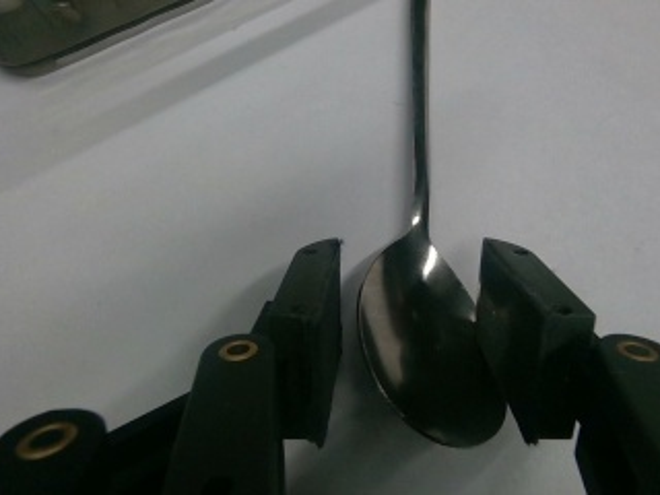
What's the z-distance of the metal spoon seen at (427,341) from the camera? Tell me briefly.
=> Approximately 92 mm.
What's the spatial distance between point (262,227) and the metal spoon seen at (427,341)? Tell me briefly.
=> About 55 mm apart.
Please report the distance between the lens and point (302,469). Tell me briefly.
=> That's 100 mm.
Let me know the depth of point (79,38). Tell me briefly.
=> Maybe 140 mm.
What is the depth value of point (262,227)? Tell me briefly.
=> It's about 122 mm away.
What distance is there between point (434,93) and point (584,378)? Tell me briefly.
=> ~103 mm
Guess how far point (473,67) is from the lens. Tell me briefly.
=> It's roughly 147 mm from the lens.
